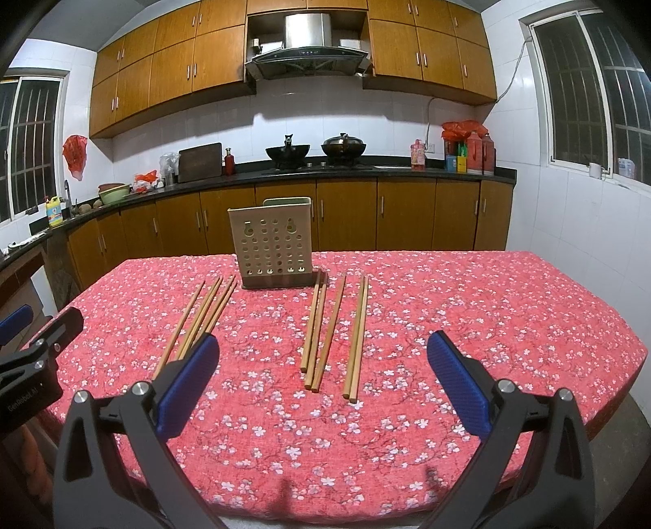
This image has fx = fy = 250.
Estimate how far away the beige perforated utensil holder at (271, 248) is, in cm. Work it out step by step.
Real size ≈ 12.8 cm
Edges: (234, 248), (311, 241)
Size in pixels = √((311 − 234)² + (248 − 241)²) = 77 px
Distance from the camera = focal length × real size ÷ size in pixels = 250 × 12.8 ÷ 77 = 41.6 cm
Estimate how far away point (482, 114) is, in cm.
164.7
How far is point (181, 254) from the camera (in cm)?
157.1
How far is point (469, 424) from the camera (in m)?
0.063
